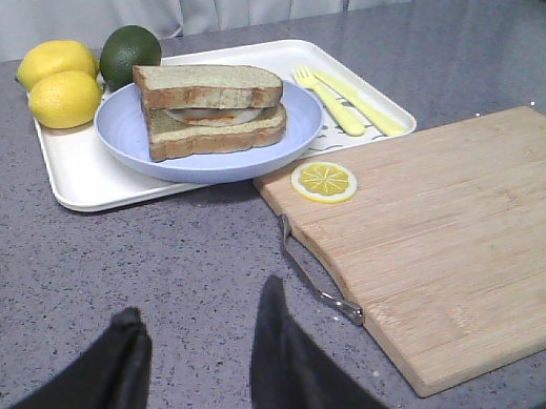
Looking at this picture, how long is the sandwich?
1: 9 cm
2: 21 cm
3: 14 cm
-> 3
What's farther from the viewpoint: the blue plate or the bread seen at (170, 86)?
1: the blue plate
2: the bread
-> 1
